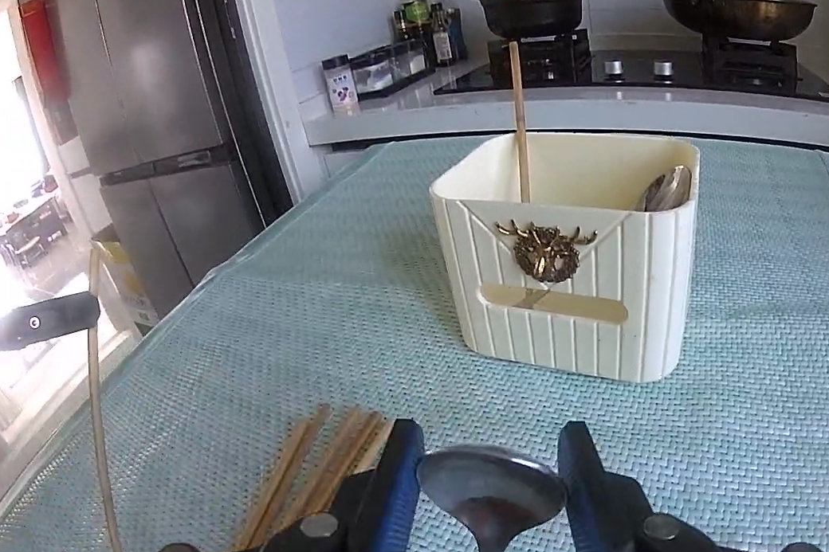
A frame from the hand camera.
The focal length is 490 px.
Question: Edge to edge, how wide is the cream utensil holder (centimeters)? A rough figure will do. Return JSON.
Answer: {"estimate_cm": 15}

Question: So which is further, the cream utensil holder or the fridge? Return JSON.
Answer: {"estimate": "fridge"}

